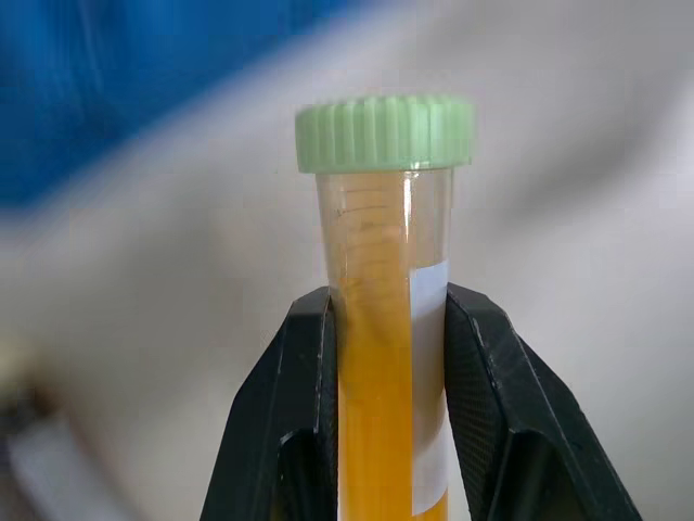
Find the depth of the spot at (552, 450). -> 2.2 in
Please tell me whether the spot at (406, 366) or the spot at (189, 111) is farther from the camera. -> the spot at (189, 111)
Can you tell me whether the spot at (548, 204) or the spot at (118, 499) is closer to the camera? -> the spot at (118, 499)
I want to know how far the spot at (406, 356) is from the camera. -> 3.2 in
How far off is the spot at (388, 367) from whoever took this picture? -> 3.2 in
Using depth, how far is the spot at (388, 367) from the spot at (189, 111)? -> 5.2 in
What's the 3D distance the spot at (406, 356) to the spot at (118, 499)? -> 4.8 in
